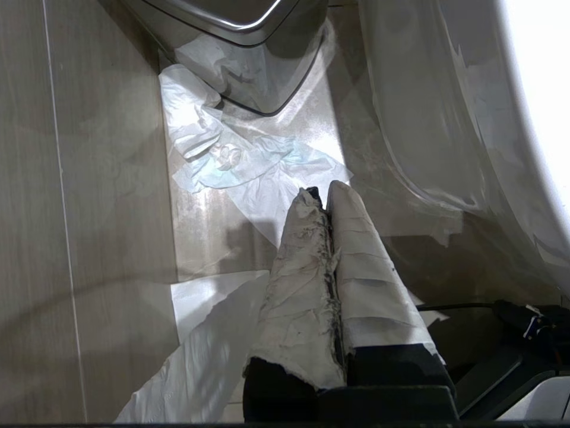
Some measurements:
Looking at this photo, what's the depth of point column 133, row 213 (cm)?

50.4 cm

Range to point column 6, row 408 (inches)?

10.8 in

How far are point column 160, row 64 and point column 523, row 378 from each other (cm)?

64.6 cm

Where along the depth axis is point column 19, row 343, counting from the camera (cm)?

29.2 cm

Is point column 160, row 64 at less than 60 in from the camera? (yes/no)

Yes

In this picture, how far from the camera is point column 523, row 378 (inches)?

15.2 in

